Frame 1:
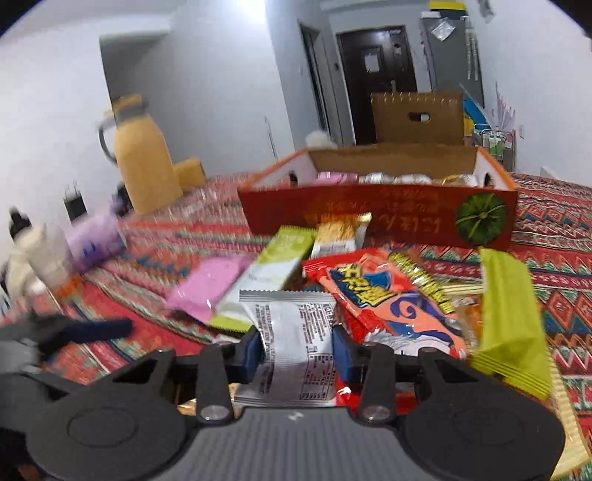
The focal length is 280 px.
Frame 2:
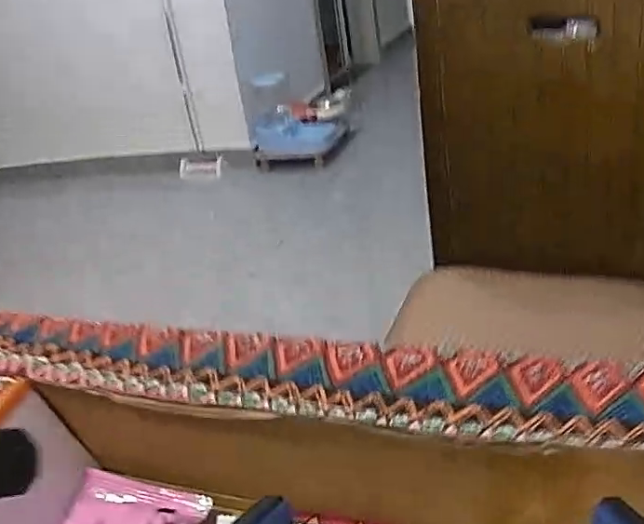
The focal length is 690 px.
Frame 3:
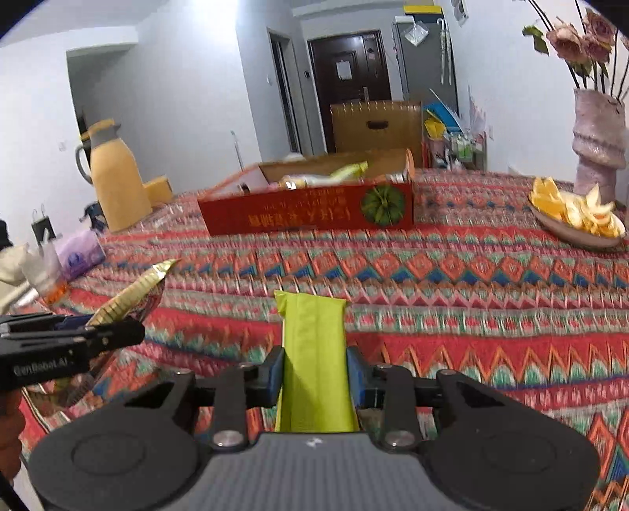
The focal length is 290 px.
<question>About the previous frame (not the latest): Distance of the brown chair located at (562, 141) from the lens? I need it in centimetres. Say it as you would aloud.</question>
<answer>eighty-five centimetres</answer>
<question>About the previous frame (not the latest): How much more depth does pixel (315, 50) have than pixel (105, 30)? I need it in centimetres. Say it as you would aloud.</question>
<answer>fifty-seven centimetres</answer>
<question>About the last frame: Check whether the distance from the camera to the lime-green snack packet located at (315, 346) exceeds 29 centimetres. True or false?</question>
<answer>false</answer>
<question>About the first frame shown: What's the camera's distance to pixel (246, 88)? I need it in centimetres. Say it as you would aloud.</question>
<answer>two hundred forty-four centimetres</answer>
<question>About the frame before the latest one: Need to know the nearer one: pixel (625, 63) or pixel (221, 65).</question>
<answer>pixel (625, 63)</answer>
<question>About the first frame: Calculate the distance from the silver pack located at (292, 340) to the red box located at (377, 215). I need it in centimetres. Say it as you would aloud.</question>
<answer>twenty centimetres</answer>
